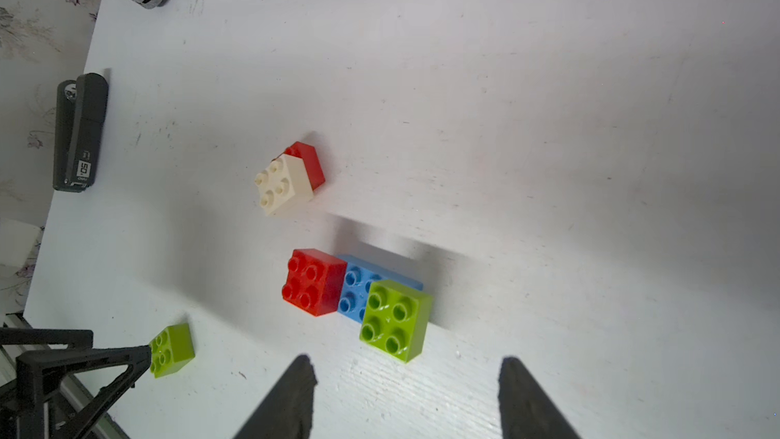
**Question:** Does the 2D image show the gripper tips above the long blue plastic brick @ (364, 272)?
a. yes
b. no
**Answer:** b

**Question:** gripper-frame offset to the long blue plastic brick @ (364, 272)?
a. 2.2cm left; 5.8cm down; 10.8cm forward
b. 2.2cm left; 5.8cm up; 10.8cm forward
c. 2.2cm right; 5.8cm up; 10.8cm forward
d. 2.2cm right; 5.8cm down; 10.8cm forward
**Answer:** a

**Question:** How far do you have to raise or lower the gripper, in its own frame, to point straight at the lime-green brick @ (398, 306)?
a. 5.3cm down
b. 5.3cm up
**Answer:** a

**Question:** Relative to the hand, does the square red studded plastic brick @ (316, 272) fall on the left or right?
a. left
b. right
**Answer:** a

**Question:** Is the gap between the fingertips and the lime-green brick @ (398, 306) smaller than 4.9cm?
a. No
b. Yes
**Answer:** a

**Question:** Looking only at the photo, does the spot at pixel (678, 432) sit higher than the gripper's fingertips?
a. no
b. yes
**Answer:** a

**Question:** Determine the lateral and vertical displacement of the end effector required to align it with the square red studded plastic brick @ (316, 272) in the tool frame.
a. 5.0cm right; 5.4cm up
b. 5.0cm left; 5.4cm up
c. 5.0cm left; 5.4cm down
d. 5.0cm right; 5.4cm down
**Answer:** c

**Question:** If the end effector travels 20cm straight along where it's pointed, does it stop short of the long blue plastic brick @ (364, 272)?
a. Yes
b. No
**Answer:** b

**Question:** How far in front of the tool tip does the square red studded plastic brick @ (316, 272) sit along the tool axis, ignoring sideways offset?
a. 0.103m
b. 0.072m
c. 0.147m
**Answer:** a

